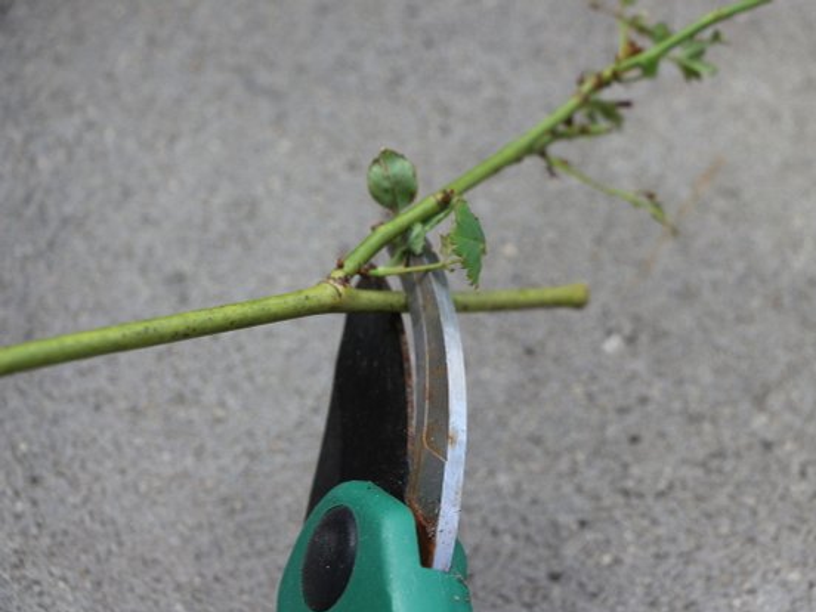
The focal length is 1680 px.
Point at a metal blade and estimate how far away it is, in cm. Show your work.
Position in the image: (435, 416)
Endpoints: (429, 247), (441, 569)
Apparent size = sqrt((441 - 429)**2 + (569 - 247)**2) = 322 px
True size ~ 5.0 cm
Distance = focal length * true size / apparent size = 1680 * 5.0 / 322 = 26.1 cm
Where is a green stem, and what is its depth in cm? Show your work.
Position in the image: (612, 191)
Endpoints: (546, 157), (676, 229)
Apparent size = sqrt((676 - 546)**2 + (229 - 157)**2) = 149 px
True size ~ 2.9 cm
Distance = focal length * true size / apparent size = 1680 * 2.9 / 149 = 32.7 cm
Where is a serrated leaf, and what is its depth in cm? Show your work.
Position in the image: (467, 241)
Endpoints: (460, 198), (476, 286)
Apparent size = sqrt((476 - 460)**2 + (286 - 198)**2) = 89 px
True size ~ 1.3 cm
Distance = focal length * true size / apparent size = 1680 * 1.3 / 89 = 24.5 cm
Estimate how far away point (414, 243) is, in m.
0.268
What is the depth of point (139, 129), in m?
0.363
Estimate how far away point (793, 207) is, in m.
0.360
